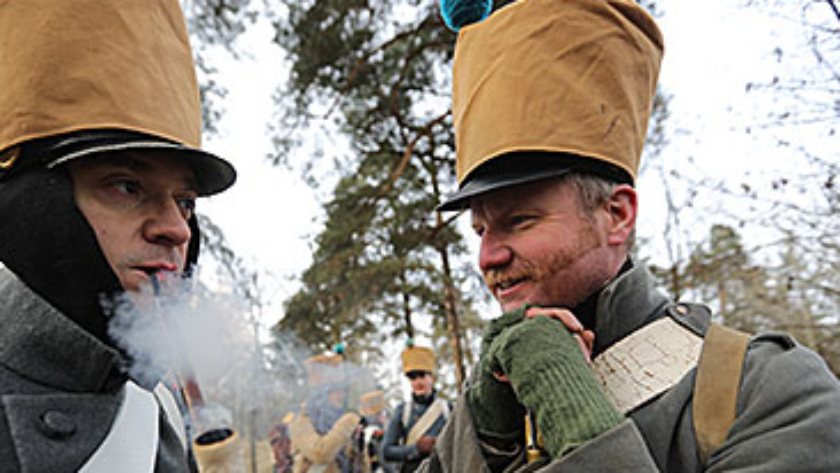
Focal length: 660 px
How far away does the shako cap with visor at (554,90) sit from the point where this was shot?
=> around 897 millimeters
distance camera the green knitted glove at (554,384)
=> around 711 millimeters
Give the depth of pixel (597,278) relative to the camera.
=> around 883 millimeters
